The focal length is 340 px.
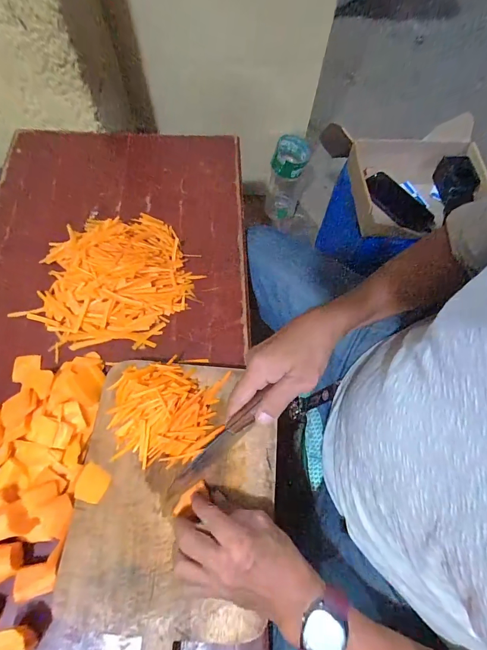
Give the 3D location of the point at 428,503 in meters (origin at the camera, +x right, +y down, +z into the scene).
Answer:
(0.136, 0.131, 0.246)

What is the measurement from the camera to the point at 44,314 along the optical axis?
1.686ft

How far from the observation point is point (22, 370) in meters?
0.475

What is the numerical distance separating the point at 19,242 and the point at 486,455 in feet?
2.188

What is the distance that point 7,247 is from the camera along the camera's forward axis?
55.4 cm

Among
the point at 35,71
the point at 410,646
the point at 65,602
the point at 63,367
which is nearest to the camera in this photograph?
the point at 410,646

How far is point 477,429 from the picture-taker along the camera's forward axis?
21.7 cm

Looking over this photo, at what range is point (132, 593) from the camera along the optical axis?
368 mm

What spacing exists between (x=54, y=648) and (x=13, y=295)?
18.47 inches

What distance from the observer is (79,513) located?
1.291 ft

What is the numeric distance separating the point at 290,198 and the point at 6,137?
0.798m

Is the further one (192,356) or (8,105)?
(8,105)

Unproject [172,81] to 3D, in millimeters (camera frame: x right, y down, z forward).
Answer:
(-170, -583, 802)

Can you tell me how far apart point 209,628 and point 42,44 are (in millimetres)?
842

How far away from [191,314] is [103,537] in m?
0.309

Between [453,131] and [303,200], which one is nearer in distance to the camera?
[453,131]

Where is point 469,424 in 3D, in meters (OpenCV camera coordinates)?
(0.151, 0.067, 0.223)

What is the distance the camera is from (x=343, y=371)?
48.3 centimetres

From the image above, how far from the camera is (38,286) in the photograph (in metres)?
0.575

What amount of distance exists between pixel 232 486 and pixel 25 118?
2.568ft

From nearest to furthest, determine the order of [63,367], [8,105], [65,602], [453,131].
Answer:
1. [65,602]
2. [63,367]
3. [8,105]
4. [453,131]

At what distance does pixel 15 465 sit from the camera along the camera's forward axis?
1.378 ft
